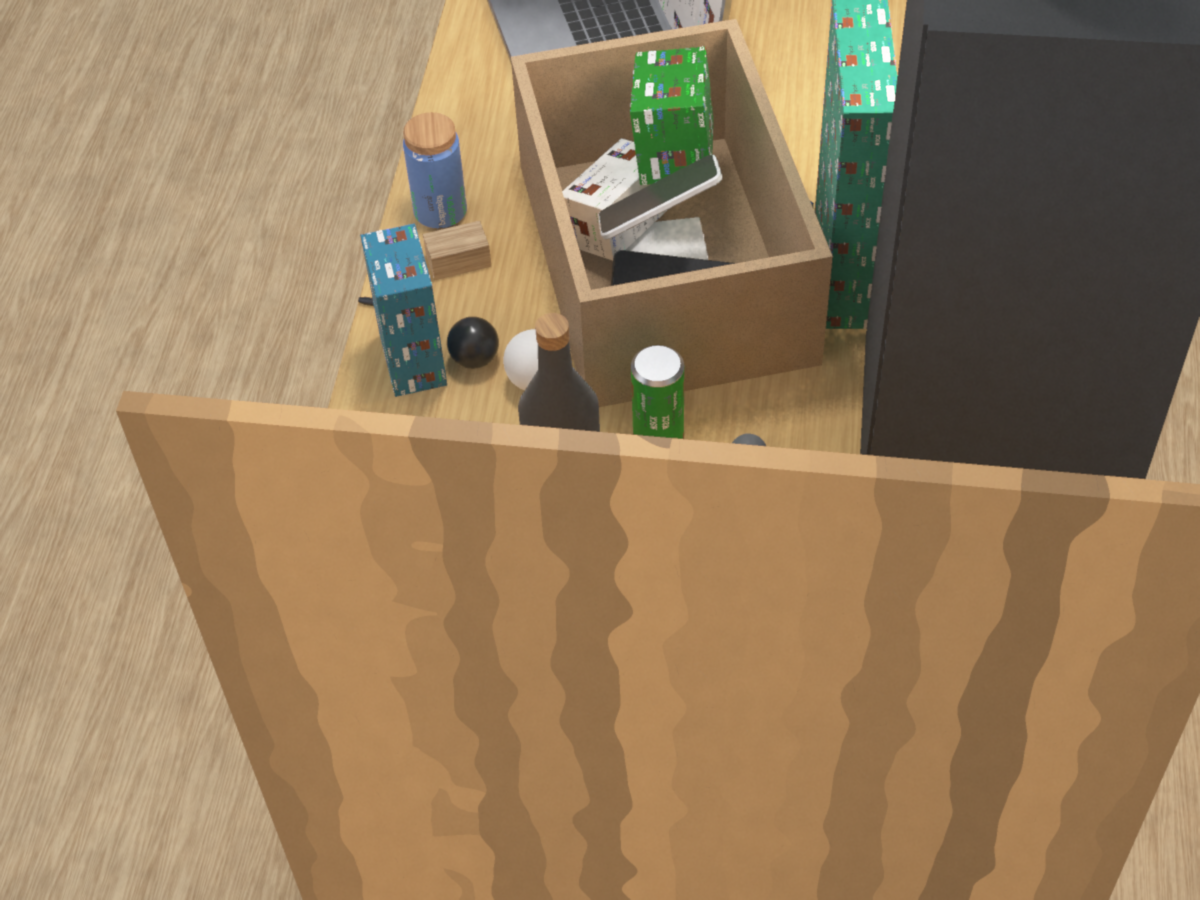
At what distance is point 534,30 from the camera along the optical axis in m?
2.342

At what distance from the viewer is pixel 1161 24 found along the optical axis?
4.434 feet

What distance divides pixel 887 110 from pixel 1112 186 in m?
0.376

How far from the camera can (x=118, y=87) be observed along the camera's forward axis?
3.439 metres

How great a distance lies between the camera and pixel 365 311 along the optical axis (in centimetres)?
207.6

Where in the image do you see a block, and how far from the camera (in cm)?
(457, 250), 208.1 cm

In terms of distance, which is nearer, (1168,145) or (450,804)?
(1168,145)

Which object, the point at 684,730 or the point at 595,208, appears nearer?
the point at 684,730

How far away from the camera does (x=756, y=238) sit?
212.1 centimetres

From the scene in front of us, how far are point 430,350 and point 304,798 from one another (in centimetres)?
48.1

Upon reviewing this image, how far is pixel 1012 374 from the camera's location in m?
1.643

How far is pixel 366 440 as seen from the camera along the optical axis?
1398 mm

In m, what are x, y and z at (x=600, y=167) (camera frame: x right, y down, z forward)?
(0.001, -0.315, 2.069)

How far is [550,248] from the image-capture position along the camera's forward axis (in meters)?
2.038

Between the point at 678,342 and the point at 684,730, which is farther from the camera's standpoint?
the point at 678,342

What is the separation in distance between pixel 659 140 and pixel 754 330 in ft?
0.767

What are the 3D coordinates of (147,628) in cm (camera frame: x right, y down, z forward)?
(-66.1, 26.1, 271.1)

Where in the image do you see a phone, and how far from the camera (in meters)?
(659, 196), 1.959 meters

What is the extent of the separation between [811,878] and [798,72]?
99.0cm
